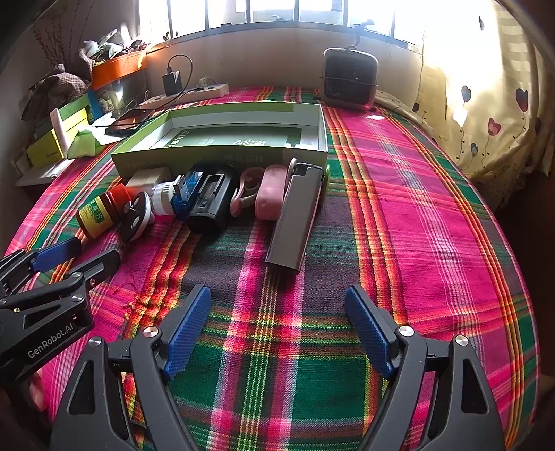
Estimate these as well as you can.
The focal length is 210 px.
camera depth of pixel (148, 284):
4.8 inches
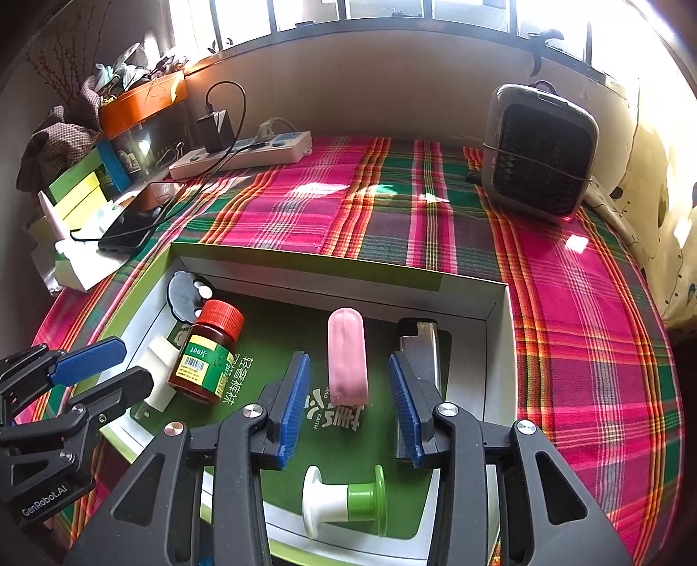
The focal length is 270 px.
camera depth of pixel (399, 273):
5.7 inches
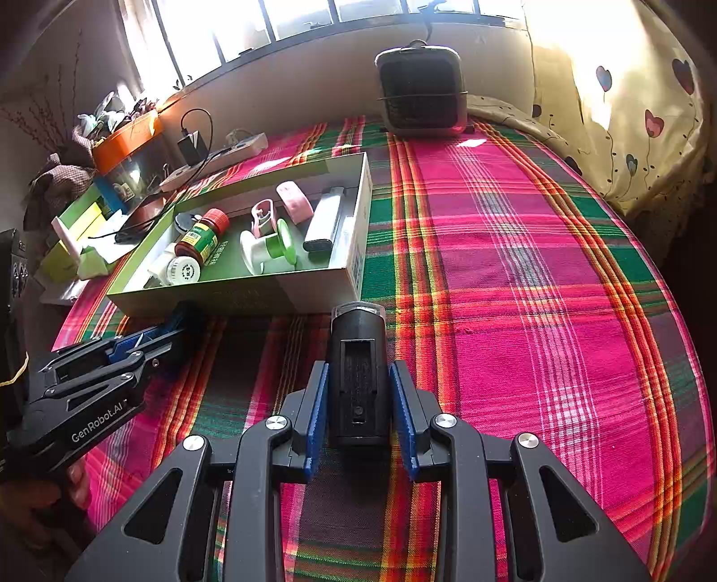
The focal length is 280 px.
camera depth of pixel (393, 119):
12.2 inches
